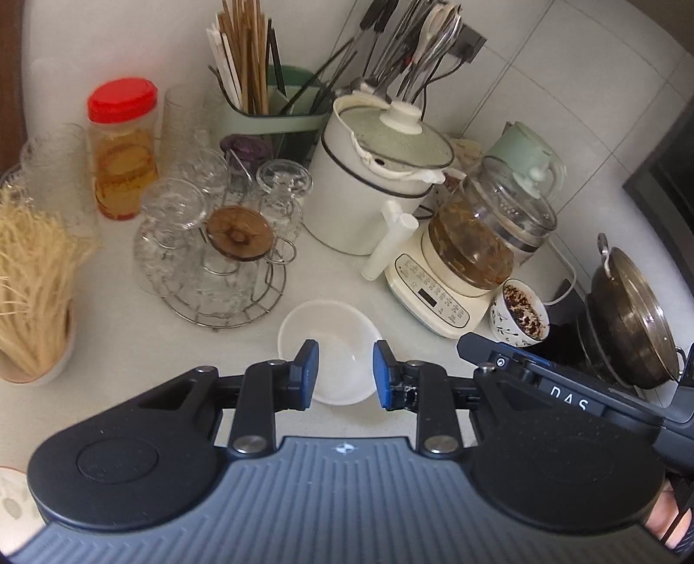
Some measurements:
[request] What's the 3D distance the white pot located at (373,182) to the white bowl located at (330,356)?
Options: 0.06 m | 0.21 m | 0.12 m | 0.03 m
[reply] 0.21 m
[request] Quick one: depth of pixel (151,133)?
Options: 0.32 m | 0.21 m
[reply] 0.32 m
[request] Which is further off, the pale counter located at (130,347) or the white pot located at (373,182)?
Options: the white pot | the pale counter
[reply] the white pot
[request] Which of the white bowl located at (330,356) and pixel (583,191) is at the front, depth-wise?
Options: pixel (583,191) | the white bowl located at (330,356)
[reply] the white bowl located at (330,356)
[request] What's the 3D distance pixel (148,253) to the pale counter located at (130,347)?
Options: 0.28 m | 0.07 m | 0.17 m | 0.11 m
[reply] 0.11 m
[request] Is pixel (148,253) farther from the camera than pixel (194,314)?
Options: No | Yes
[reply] No
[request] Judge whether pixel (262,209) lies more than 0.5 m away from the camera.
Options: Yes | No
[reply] No
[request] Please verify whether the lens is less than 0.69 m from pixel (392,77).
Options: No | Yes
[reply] Yes
